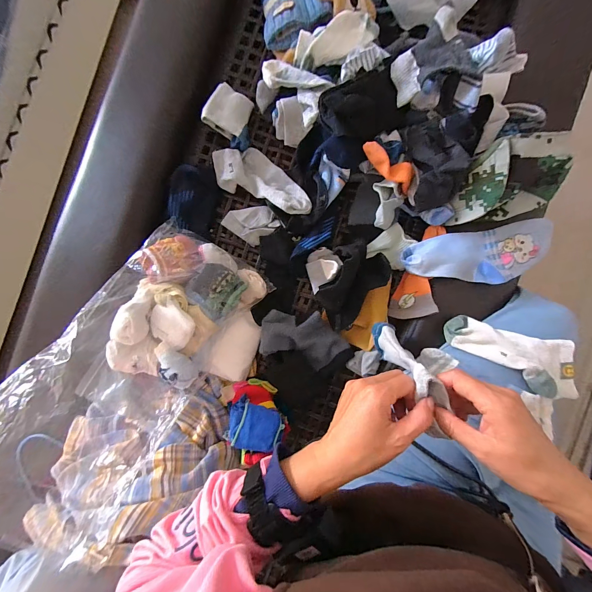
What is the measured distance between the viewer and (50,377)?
0.330m

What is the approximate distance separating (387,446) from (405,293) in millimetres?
286

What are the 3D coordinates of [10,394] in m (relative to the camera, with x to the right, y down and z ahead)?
(-0.334, 0.115, 0.323)

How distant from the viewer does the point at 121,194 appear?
1.601 feet

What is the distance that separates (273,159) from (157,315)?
362 millimetres

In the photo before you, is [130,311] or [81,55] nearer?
[130,311]

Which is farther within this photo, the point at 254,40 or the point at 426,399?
the point at 254,40

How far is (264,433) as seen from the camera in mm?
435

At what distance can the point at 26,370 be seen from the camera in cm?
33.9

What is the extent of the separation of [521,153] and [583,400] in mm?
890

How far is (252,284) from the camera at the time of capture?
18.70 inches

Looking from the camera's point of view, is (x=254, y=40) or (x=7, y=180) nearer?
(x=254, y=40)

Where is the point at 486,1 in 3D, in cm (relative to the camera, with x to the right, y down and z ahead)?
(33.0, -51.2, 47.9)

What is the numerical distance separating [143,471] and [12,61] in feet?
3.711

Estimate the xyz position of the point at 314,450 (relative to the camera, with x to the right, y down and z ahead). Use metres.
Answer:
(0.018, 0.147, 0.262)

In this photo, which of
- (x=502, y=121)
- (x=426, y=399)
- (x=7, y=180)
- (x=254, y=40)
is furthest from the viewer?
(x=7, y=180)

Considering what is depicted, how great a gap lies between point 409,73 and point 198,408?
62.3cm

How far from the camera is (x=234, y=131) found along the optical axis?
0.489m

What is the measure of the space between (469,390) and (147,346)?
43.0cm

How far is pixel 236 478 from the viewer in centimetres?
28.3

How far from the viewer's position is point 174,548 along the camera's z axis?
0.245m

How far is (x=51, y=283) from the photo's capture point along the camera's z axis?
461mm

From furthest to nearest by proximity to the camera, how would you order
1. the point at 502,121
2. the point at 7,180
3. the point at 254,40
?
the point at 7,180 → the point at 254,40 → the point at 502,121
